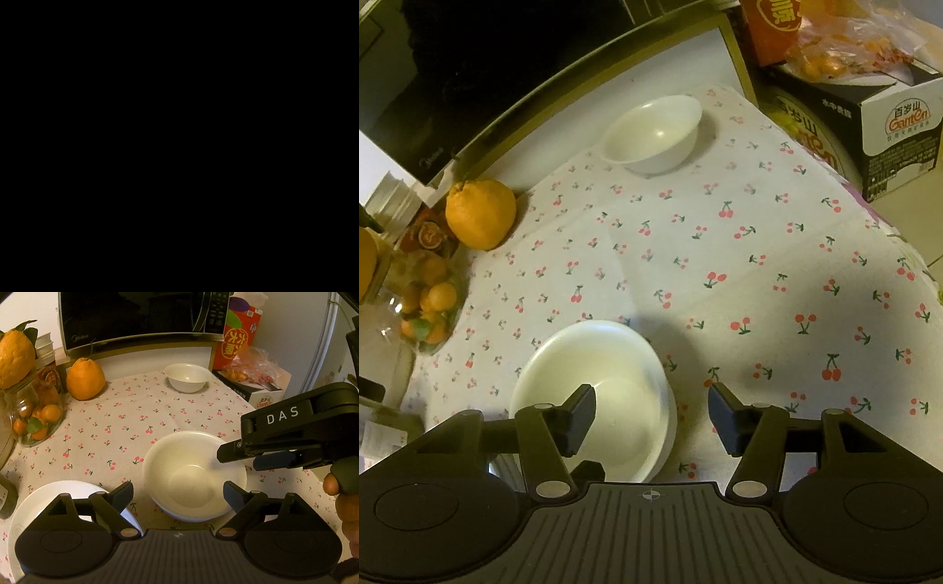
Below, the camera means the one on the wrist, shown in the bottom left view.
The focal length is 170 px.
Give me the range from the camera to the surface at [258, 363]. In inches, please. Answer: 21.5 in, roughly.
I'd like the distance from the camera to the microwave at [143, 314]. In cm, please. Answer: It's about 29.8 cm away.
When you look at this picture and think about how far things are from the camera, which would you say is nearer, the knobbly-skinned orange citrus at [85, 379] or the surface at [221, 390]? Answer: That would be the knobbly-skinned orange citrus at [85, 379].
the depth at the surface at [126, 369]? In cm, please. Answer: Its depth is about 42.3 cm.
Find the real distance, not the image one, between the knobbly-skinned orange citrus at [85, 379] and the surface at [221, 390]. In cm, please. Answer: Best guess: 32.4 cm.
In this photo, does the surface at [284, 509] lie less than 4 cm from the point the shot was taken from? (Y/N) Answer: N
